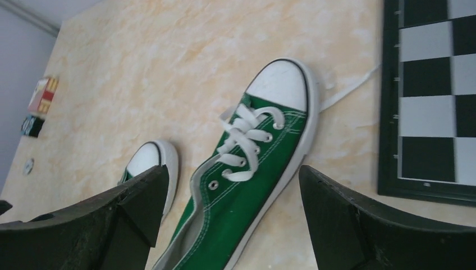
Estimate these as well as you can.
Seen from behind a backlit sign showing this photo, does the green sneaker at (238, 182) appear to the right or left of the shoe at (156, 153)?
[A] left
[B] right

[A] left

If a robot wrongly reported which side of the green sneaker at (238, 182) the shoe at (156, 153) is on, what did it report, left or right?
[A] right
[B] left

[A] right

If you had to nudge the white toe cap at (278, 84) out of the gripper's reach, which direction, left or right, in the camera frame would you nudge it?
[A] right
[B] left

[A] right

